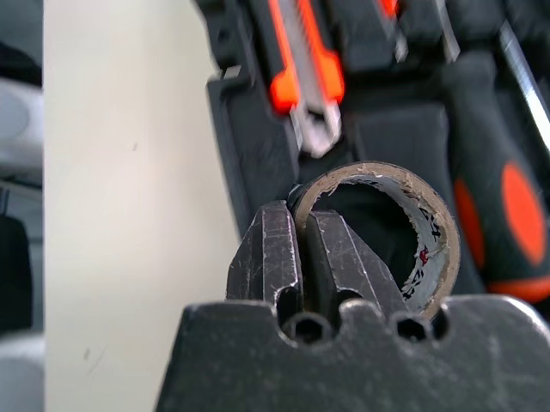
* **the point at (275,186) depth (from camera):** 120 millimeters
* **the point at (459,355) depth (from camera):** 50 millimeters
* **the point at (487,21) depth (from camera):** 135 millimeters
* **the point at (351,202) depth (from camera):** 120 millimeters
